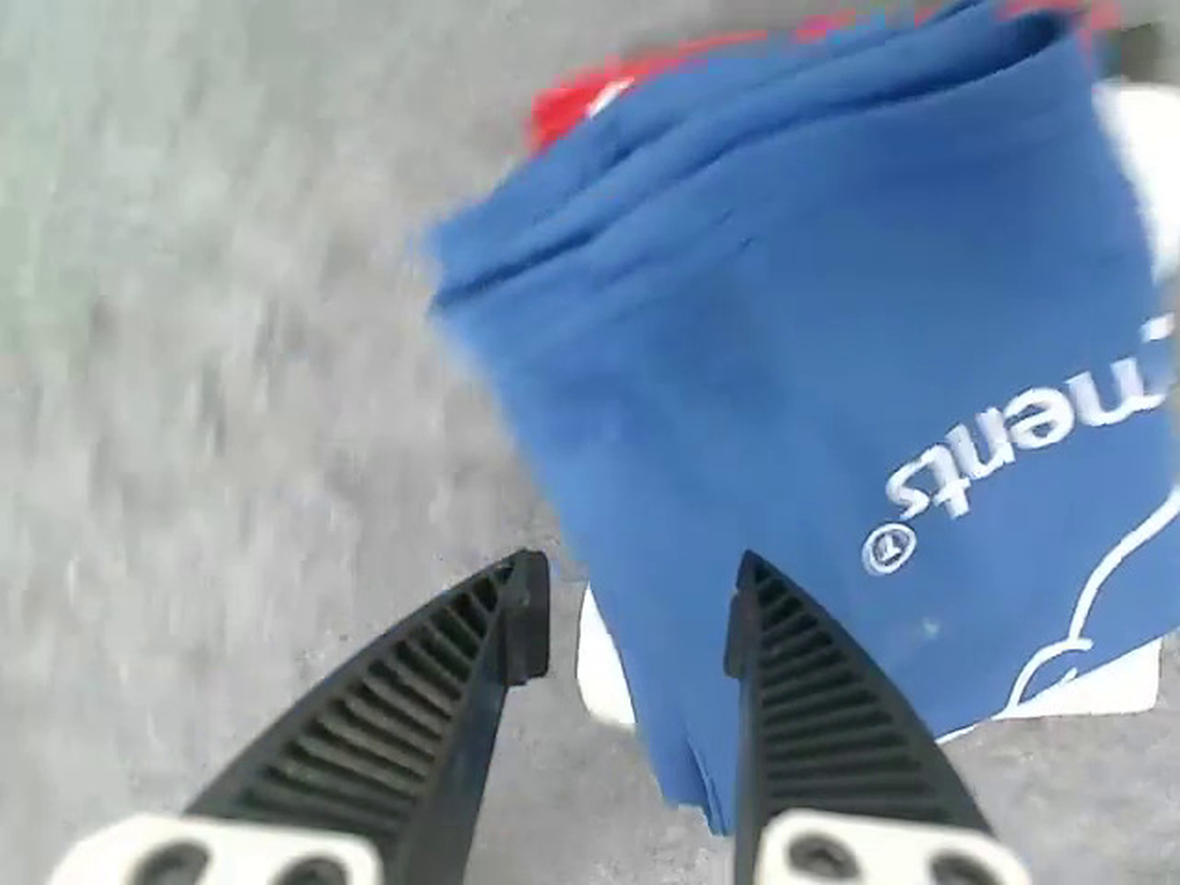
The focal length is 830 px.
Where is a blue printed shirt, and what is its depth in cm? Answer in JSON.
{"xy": [830, 369], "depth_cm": 17.0}
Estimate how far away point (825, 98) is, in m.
0.154
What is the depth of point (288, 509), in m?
0.253
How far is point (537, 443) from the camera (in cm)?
17.1
